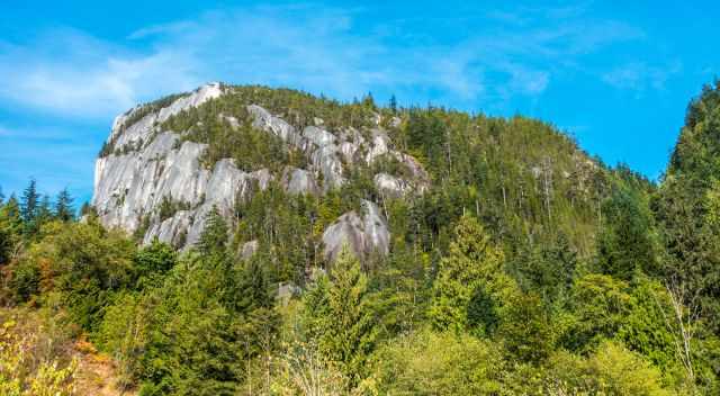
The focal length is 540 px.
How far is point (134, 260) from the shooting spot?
2689 inches

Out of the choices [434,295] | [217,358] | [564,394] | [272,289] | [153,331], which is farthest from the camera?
[272,289]

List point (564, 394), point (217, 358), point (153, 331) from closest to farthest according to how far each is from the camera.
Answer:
point (564, 394) < point (217, 358) < point (153, 331)

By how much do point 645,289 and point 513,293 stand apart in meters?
12.2

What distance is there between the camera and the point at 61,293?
57.3 m

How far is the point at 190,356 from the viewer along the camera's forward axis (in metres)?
42.9

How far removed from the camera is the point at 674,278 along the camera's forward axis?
51.1 metres

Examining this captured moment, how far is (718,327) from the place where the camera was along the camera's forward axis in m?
42.7

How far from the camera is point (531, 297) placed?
39906mm

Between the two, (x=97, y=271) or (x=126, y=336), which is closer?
(x=126, y=336)

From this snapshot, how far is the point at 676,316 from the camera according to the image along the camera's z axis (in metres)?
42.7

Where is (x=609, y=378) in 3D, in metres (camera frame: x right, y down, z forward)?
(15.25, 11.05, 33.22)

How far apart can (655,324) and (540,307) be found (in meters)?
10.5

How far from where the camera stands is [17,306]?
57.1 meters

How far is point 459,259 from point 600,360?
74.2 feet

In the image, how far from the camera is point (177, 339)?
147 feet

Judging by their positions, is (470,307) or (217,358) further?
(470,307)

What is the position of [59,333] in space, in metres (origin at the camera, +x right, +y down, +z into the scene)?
(-21.87, 9.85, 39.44)

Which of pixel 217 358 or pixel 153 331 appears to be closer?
pixel 217 358

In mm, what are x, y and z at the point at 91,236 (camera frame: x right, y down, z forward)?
(-31550, 4564, 63812)

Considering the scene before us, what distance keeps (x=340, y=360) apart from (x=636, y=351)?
22.7 metres

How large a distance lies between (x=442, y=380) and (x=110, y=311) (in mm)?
36843

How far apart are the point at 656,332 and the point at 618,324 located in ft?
10.9
